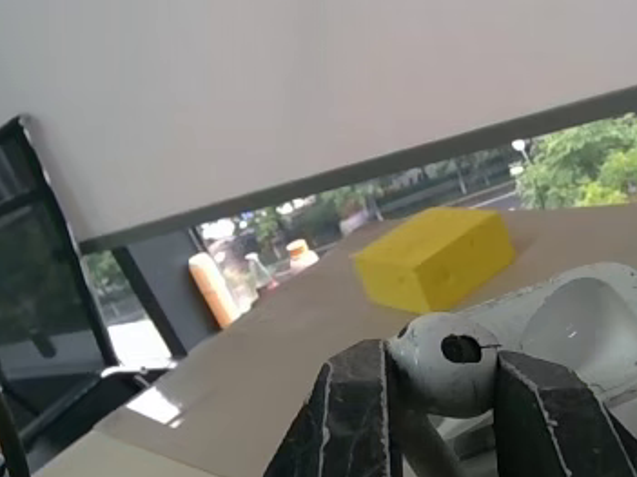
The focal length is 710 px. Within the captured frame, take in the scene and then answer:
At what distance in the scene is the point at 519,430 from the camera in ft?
0.262

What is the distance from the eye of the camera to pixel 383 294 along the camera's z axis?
23.76 inches

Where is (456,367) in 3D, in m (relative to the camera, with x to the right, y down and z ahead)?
(0.018, 0.017, 0.091)

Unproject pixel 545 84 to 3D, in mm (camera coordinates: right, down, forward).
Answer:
(263, -178, 818)

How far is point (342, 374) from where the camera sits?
0.081 meters

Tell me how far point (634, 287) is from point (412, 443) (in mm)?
42

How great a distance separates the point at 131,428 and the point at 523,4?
23.59 inches

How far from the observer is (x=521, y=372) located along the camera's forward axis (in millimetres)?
83

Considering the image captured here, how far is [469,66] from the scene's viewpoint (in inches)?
34.03

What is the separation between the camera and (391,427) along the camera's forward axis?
0.233 feet

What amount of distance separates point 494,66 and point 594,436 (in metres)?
0.829

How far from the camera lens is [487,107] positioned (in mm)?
874

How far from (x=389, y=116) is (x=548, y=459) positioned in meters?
0.915

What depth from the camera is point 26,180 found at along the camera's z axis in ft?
3.785

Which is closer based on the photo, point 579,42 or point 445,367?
point 445,367

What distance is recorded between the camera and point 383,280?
59.1 cm

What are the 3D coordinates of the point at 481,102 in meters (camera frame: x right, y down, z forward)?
(0.202, -0.166, 0.875)

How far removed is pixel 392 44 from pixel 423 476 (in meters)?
0.863
